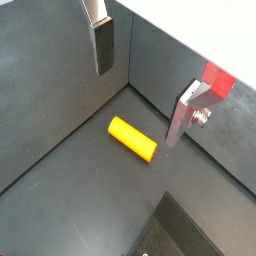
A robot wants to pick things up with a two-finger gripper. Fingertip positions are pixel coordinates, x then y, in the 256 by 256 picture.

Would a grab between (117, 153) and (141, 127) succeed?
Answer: Yes

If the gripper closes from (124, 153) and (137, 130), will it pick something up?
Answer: Yes

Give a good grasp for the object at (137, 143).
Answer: [[124, 156], [135, 126]]

